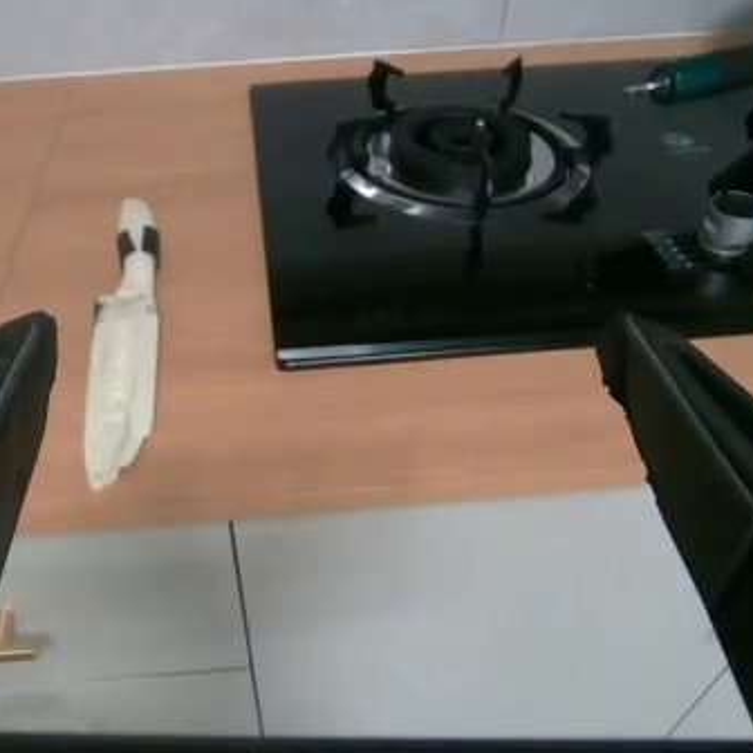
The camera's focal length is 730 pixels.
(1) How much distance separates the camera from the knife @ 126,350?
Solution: 40.9 centimetres.
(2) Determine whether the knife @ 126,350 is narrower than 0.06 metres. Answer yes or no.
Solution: Yes.
